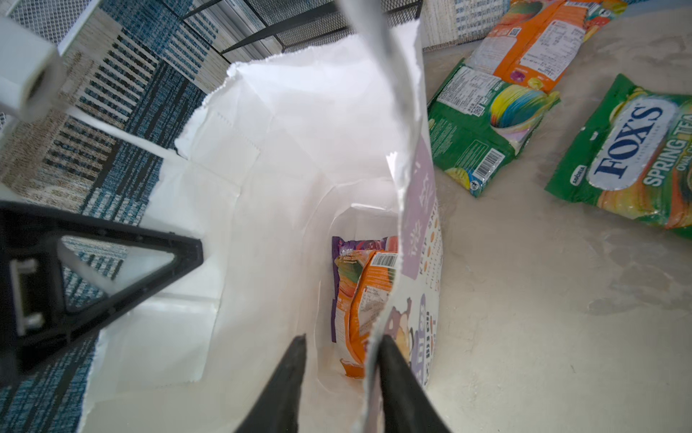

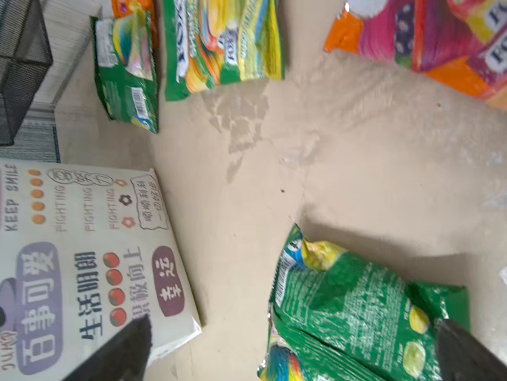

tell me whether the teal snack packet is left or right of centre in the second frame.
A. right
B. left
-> B.
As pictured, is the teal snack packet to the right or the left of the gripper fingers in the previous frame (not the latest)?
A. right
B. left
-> A.
